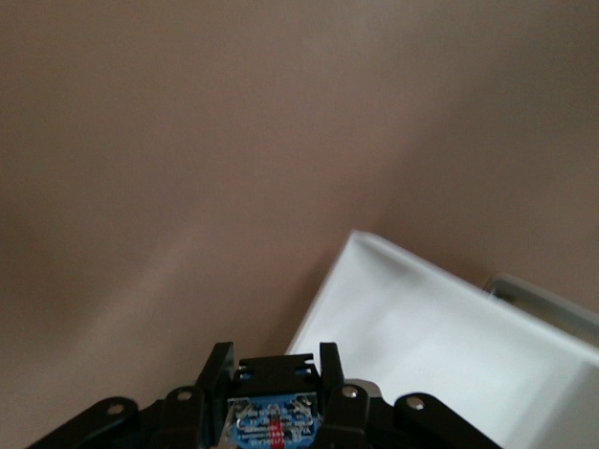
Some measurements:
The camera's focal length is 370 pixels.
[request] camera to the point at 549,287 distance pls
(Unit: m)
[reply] 0.323
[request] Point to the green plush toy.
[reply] not found
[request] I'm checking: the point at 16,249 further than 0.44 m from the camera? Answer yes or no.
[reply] no
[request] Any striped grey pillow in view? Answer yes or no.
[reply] no
